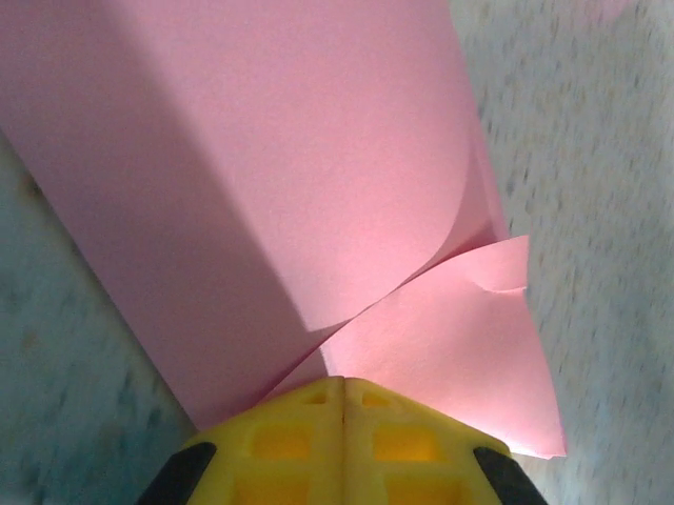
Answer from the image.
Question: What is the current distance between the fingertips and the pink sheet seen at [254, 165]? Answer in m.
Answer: approximately 0.056 m

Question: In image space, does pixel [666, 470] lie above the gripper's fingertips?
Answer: no

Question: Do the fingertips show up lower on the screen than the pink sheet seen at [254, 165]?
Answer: yes

